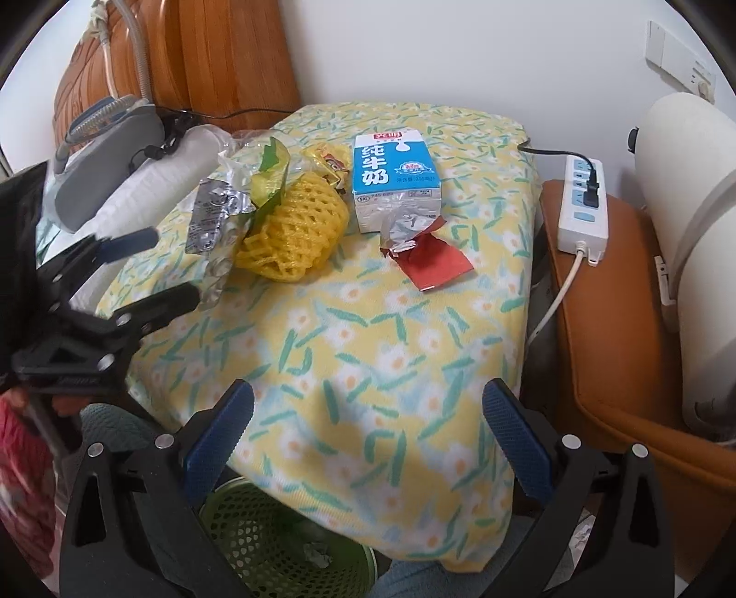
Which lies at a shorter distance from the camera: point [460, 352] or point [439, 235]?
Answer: Point [460, 352].
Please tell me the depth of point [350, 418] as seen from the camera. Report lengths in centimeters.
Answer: 14.4 cm.
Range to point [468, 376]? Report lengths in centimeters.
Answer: 14.8 cm.
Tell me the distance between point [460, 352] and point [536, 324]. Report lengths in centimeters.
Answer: 18.5 cm.
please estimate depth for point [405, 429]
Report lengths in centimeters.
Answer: 13.7 cm.
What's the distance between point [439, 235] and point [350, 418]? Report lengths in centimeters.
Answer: 14.6 cm.
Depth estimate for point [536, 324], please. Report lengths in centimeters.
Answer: 28.1 cm.
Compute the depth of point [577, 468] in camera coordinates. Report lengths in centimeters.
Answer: 4.9 cm.
